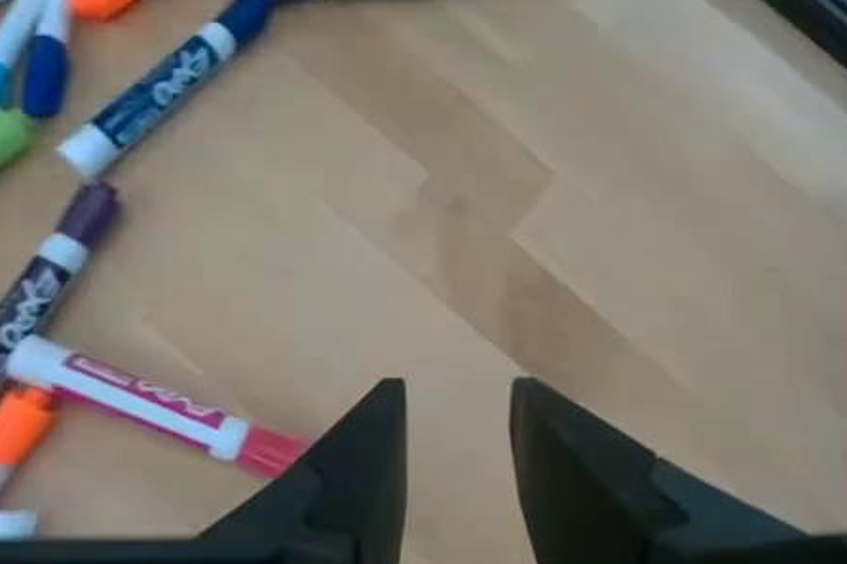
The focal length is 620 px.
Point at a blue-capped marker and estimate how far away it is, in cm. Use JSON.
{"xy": [114, 131], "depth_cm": 25.9}
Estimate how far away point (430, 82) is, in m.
0.317
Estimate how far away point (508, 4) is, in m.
0.340
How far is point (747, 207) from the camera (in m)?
0.336
